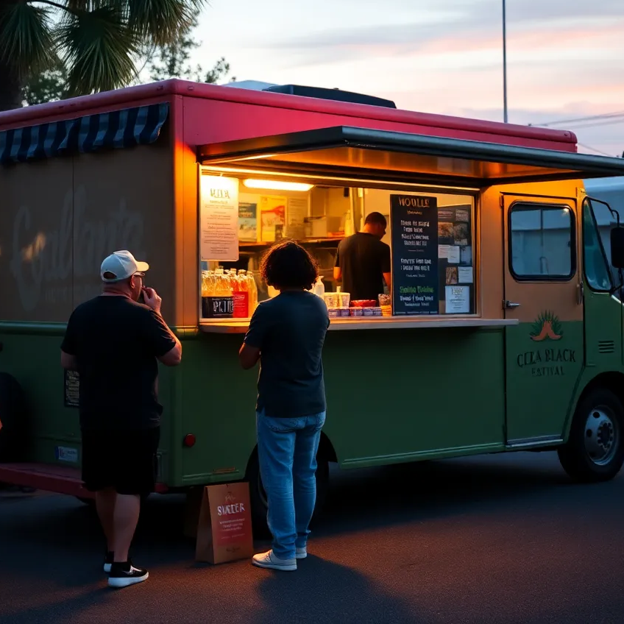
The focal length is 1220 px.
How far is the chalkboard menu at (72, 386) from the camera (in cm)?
793.4
